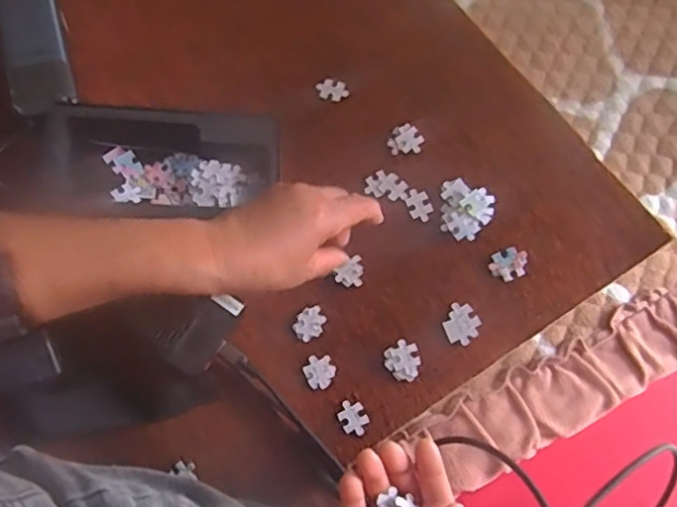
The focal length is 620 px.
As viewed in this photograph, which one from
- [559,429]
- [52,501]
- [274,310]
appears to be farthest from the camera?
[274,310]

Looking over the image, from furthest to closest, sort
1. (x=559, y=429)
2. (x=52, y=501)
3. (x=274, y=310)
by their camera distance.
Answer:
(x=274, y=310), (x=559, y=429), (x=52, y=501)

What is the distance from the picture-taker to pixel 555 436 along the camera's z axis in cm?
47.6

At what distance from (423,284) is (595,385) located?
15.1 centimetres

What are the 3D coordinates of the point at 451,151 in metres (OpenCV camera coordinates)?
(0.096, -0.087, 0.532)

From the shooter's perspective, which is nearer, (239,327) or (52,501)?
(52,501)

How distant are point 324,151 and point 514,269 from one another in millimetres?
193

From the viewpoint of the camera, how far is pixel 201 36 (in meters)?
0.59

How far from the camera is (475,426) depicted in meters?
0.47

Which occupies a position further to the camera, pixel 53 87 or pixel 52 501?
pixel 53 87

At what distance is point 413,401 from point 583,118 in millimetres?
308

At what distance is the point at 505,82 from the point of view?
536 millimetres

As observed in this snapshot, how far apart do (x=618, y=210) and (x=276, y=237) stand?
0.27 meters

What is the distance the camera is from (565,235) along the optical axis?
19.49 inches

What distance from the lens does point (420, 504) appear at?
0.41 metres

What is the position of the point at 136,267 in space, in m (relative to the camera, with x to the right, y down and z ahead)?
(-0.124, 0.009, 0.376)

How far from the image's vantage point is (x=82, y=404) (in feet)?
1.57

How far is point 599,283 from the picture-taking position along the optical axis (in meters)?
0.48

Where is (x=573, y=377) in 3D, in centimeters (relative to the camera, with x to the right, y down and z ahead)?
(18.1, 9.6, 48.6)

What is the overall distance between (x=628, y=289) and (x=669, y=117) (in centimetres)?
17.7

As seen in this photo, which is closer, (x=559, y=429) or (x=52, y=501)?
(x=52, y=501)

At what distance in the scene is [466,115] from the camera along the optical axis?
1.767 feet

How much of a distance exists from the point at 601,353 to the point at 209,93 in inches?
16.00
